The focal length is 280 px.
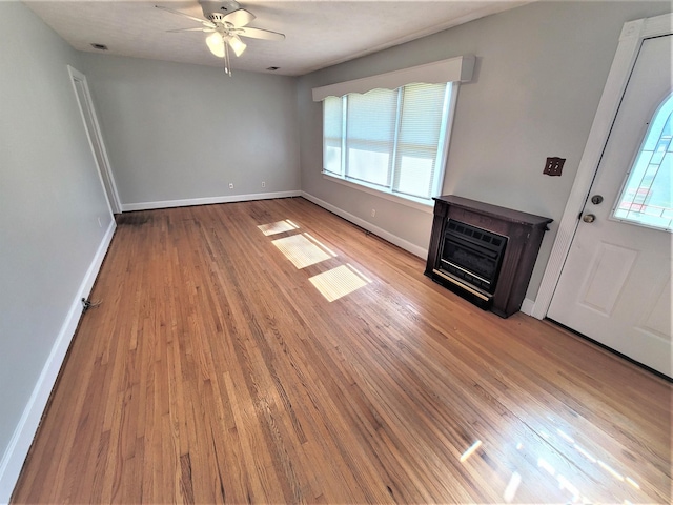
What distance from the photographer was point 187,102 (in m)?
4.84

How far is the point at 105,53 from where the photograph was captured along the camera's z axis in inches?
161

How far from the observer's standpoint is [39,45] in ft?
8.48

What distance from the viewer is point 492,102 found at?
2396 mm

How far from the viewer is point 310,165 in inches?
227

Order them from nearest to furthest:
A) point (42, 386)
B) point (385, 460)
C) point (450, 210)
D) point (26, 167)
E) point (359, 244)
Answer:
1. point (385, 460)
2. point (42, 386)
3. point (26, 167)
4. point (450, 210)
5. point (359, 244)

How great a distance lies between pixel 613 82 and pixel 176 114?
18.2ft

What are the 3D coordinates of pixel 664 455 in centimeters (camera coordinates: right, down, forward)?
(158, 98, 137)

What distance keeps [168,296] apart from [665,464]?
11.1ft

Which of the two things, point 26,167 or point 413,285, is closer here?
point 26,167

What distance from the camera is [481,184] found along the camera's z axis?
8.60 feet

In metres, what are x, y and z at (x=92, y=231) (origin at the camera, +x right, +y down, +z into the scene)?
(-2.67, -0.22, 3.10)

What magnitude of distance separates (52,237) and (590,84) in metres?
3.87

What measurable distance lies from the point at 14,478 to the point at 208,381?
817 millimetres

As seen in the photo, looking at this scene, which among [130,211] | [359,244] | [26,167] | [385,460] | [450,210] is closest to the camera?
[385,460]

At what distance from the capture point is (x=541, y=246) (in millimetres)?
2264

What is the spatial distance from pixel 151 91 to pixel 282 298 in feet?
14.3

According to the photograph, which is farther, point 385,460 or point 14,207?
point 14,207

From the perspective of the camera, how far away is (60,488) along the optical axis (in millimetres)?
1213

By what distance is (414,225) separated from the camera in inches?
135

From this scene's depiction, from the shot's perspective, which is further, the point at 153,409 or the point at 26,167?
the point at 26,167

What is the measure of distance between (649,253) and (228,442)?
2.67 meters

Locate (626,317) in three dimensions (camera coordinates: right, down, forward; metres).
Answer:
(1.95, 0.43, 1.91)
